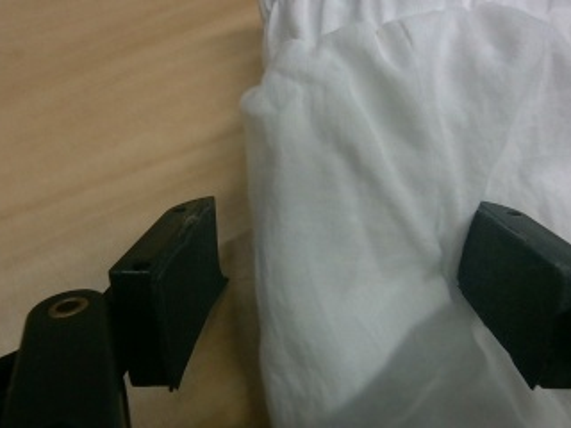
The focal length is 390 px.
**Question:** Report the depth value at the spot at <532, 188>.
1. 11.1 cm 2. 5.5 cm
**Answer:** 1

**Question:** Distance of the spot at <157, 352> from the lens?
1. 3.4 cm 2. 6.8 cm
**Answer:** 2

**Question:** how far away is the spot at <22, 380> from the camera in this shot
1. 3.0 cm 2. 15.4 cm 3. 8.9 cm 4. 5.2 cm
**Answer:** 4

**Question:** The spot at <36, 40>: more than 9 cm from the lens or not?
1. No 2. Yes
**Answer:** 2

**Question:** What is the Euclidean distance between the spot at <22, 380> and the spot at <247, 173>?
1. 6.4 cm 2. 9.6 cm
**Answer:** 1

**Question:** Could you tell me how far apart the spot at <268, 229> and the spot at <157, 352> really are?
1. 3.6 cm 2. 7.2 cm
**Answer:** 1

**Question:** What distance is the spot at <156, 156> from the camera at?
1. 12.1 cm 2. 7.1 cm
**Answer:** 1

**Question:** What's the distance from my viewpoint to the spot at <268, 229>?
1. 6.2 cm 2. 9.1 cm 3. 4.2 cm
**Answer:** 2

